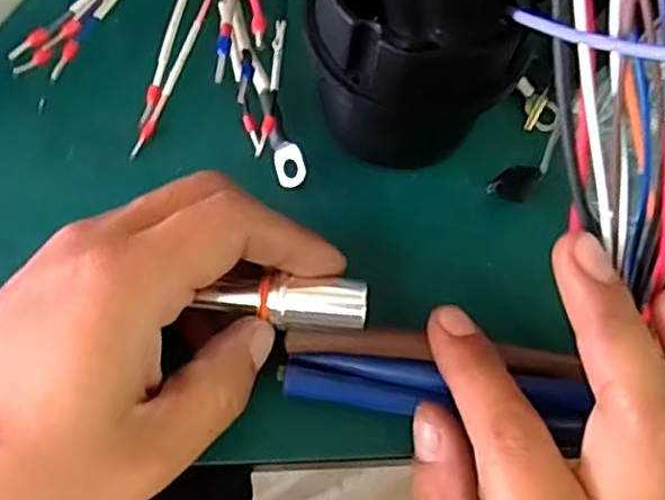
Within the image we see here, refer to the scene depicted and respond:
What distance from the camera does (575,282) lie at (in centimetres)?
18.4

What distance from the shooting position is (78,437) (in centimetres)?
17.8

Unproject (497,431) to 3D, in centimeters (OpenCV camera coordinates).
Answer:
(4.4, 4.9, 19.1)

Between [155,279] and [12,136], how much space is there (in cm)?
13.0

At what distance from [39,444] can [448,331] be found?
4.64 inches

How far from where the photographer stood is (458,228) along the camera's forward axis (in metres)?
0.272

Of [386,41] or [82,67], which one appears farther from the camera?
[82,67]

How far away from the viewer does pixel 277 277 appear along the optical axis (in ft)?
0.739

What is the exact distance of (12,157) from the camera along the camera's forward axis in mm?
273

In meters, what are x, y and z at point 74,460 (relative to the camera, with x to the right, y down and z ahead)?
(-0.067, 0.055, 0.181)

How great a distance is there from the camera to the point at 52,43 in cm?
23.9

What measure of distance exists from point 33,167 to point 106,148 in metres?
0.029

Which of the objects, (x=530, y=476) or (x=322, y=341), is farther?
(x=322, y=341)

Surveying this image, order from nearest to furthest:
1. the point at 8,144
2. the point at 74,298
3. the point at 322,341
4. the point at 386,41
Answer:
1. the point at 74,298
2. the point at 386,41
3. the point at 322,341
4. the point at 8,144

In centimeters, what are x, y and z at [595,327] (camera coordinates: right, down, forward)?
(6.6, 2.0, 18.1)

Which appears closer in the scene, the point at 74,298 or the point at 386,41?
the point at 74,298

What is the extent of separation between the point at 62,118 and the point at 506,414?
0.656 ft

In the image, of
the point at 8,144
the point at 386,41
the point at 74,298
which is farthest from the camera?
the point at 8,144

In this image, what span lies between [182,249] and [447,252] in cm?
11.4

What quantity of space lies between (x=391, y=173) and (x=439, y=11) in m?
0.093

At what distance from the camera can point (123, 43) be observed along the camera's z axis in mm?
279

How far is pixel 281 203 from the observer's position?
0.271 m

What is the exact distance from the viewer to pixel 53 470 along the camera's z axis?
0.181 m
